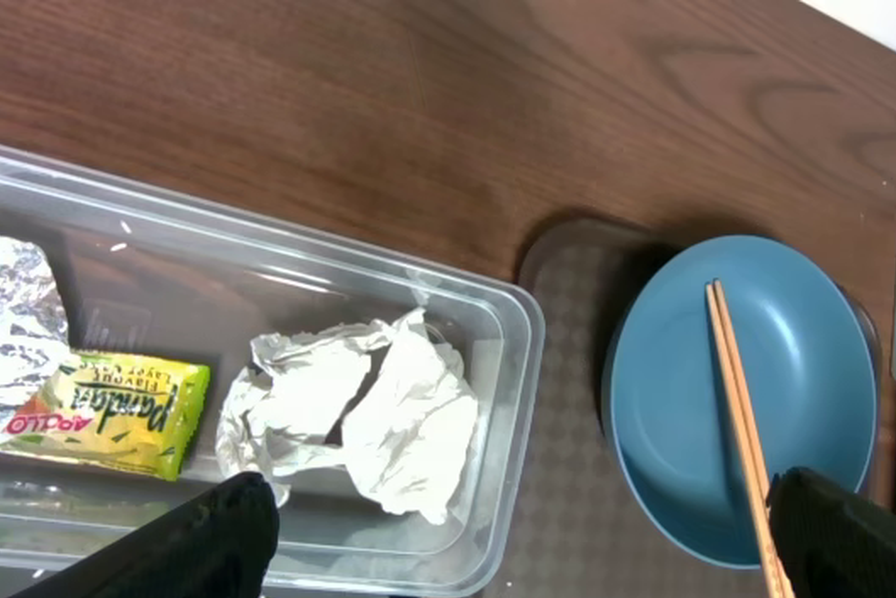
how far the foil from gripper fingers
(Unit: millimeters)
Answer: ~276 mm
